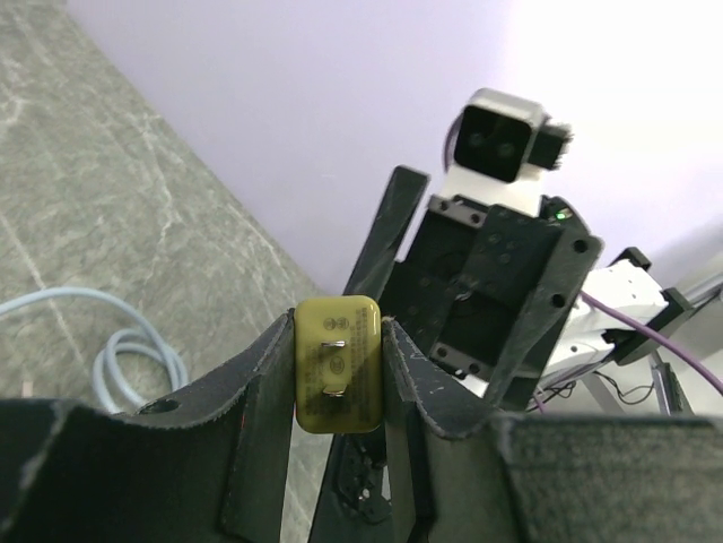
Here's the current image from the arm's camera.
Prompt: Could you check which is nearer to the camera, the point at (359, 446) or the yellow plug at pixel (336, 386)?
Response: the yellow plug at pixel (336, 386)

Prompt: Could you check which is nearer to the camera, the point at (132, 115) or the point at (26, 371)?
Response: the point at (26, 371)

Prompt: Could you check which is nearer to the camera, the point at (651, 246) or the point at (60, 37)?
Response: the point at (60, 37)

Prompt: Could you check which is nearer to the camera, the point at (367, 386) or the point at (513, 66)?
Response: the point at (367, 386)

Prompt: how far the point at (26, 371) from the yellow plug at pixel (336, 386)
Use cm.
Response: 28.7 centimetres

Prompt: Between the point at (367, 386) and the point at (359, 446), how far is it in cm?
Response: 44.9 centimetres

